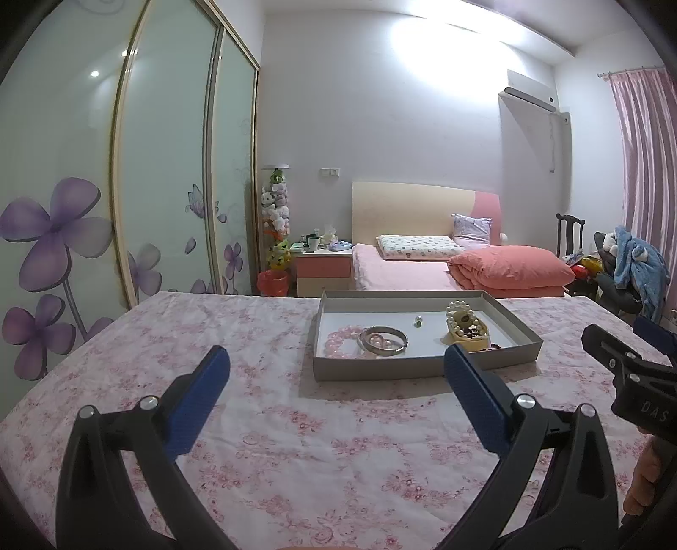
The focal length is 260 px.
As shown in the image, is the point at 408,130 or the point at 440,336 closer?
the point at 440,336

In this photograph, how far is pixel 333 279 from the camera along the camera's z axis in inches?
81.61

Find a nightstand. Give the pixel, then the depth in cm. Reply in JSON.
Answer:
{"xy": [324, 271], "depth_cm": 206.1}

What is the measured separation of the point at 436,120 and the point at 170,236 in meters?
2.33

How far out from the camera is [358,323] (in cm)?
42.0

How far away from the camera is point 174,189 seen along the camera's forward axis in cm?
105.7

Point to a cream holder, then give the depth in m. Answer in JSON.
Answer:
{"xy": [465, 324], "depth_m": 0.371}

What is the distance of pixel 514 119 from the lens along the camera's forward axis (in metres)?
1.91

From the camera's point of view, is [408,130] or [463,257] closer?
[463,257]

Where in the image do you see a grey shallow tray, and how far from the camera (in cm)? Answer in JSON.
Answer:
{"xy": [422, 367], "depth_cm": 27.8}

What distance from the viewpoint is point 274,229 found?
6.954ft

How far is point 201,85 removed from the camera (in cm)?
107.0

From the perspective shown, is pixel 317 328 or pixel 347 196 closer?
pixel 317 328

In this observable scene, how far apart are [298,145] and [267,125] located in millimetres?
367

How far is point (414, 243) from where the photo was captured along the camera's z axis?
198.0cm

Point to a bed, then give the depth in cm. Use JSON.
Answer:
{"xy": [444, 271], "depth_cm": 164.2}

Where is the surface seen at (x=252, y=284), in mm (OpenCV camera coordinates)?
(-759, 70, 2230)

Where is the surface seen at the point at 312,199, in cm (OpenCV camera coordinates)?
(-22.8, -67.4, 222.8)

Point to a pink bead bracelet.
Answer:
(340, 342)

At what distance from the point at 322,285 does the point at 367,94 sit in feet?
5.79

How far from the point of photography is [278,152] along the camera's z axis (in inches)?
82.60

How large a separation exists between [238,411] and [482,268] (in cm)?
125.8

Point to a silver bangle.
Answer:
(383, 339)
